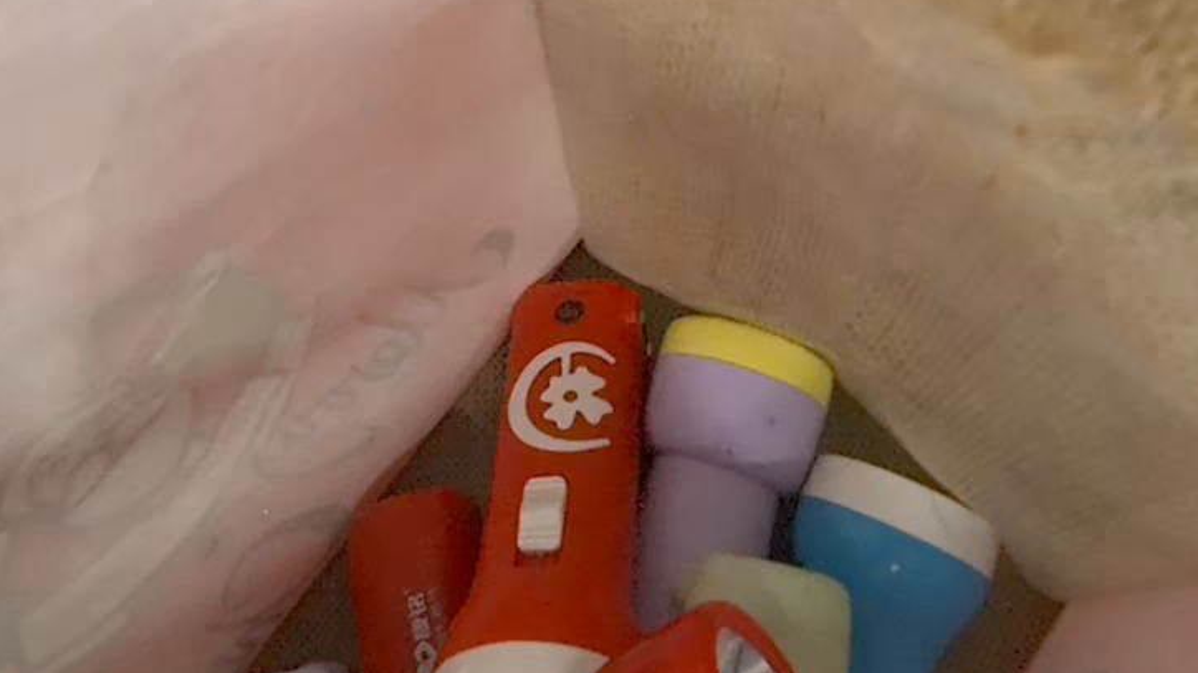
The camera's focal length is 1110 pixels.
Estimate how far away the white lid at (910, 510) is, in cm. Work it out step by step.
Real span ≈ 4.4 cm
Edge pixels: (812, 468), (997, 548)
Apparent span = √((997 - 812)² + (548 - 468)²) = 202 px
Depth = focal length × real span / apparent span = 1110 × 4.4 / 202 = 24.2 cm
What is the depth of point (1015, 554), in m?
0.26
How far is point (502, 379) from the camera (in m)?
0.31
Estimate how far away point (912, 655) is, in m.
0.25
